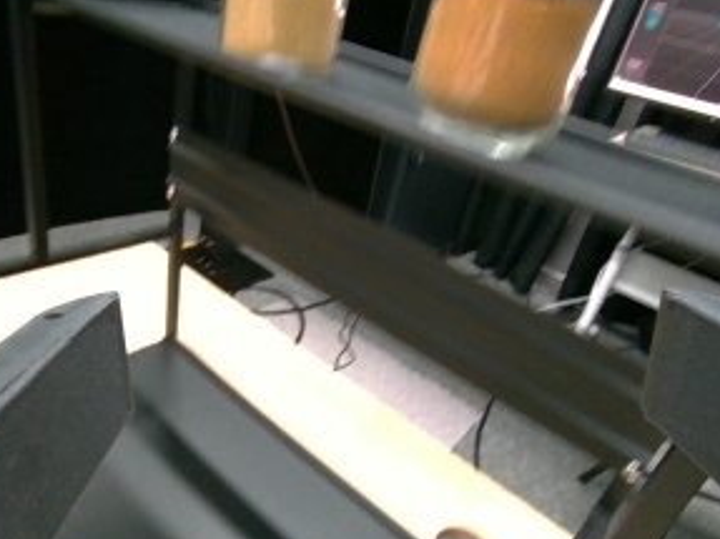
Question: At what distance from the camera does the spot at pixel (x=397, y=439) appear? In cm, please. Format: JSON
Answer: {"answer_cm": 76.7}

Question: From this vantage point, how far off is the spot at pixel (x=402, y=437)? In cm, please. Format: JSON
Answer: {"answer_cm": 77.6}

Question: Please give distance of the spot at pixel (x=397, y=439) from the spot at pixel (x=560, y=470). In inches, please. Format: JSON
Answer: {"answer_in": 39.2}

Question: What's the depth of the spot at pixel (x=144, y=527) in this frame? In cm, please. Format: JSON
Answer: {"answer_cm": 51.0}

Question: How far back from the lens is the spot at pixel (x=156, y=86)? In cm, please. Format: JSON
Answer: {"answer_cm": 143.6}

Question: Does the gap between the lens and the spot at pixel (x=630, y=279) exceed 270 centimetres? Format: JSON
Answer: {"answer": false}

